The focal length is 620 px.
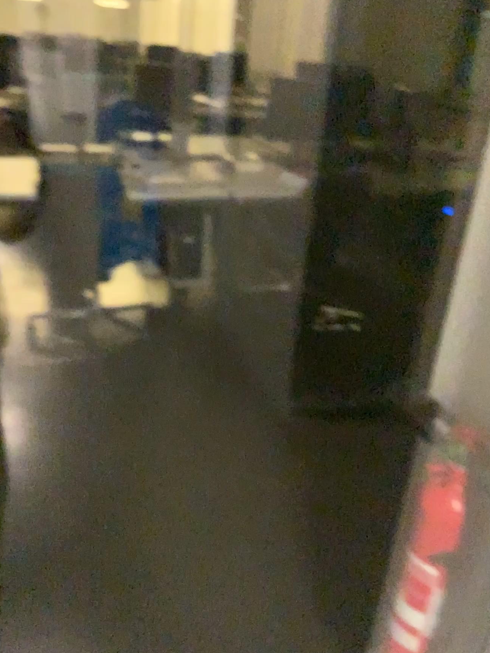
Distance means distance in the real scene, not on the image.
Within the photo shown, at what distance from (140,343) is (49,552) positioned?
1446 mm

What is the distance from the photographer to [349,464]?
2.41 meters

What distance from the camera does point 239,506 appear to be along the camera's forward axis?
6.96 ft

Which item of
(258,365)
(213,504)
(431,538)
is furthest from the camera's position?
(258,365)

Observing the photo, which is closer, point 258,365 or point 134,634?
point 134,634

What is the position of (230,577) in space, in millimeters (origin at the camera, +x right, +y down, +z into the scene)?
(-42, 741, 1829)

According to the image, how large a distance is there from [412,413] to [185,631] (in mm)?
1210

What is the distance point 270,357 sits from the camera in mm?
3194

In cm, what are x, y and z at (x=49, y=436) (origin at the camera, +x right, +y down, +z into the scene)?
(-76, 43, 240)

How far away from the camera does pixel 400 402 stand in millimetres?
2823

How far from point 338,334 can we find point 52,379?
5.22 feet

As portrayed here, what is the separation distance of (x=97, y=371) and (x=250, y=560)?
4.25 feet

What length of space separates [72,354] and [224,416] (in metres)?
0.86

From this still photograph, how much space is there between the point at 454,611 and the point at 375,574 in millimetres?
946

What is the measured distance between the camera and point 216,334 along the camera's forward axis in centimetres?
338

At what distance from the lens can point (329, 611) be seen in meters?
1.75

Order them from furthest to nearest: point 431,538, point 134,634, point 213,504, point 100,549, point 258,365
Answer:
point 258,365 → point 213,504 → point 100,549 → point 134,634 → point 431,538

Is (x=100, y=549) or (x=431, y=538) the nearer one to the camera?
(x=431, y=538)

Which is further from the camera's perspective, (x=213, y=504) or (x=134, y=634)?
(x=213, y=504)

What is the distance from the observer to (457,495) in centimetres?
95

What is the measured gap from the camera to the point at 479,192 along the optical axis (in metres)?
0.94

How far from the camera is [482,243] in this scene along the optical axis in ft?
3.03

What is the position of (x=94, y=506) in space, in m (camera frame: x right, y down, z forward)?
(-0.50, 0.60, 2.05)
